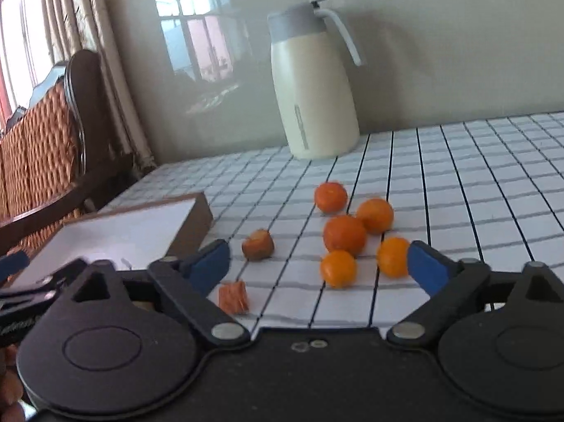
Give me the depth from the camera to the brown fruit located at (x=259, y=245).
31.0 cm
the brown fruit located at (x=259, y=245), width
3.5 cm
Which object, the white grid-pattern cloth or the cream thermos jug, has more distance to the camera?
the cream thermos jug
